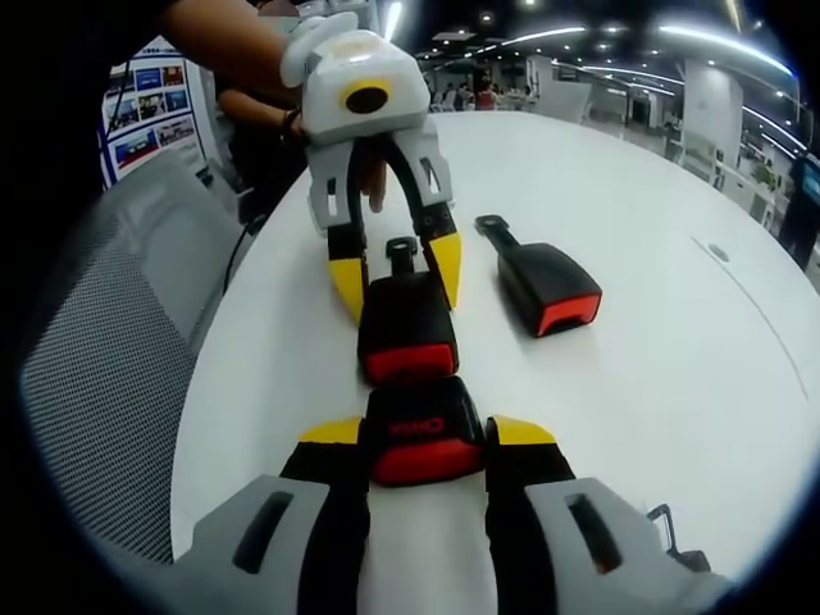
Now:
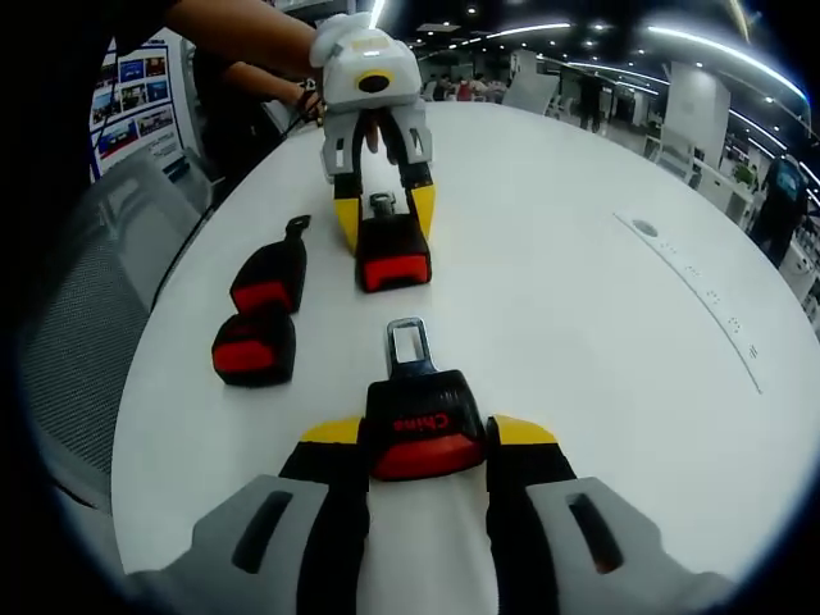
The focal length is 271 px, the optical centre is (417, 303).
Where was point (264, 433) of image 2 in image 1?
[448, 528]
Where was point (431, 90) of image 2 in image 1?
[451, 99]
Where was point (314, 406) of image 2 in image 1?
hidden
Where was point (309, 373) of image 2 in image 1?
hidden
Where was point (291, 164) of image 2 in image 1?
hidden
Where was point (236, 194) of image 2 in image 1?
[284, 205]
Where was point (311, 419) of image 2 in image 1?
hidden
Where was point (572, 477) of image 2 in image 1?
on the gripper
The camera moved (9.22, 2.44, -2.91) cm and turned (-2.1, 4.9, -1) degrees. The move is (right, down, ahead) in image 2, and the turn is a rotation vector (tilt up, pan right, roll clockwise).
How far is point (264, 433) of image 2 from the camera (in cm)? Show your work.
Same point in image 1: (448, 528)
Lens distortion: too large to triangulate
Depth by eye ≈ 12.4 cm
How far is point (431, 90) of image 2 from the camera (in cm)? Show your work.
Same point in image 1: (451, 99)
Lens distortion: too large to triangulate
Depth by eye ≈ 297.1 cm
